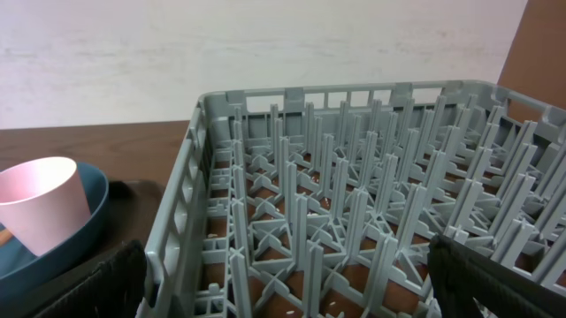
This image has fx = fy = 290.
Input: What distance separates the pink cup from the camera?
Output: 248 millimeters
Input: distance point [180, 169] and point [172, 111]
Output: 364 millimeters
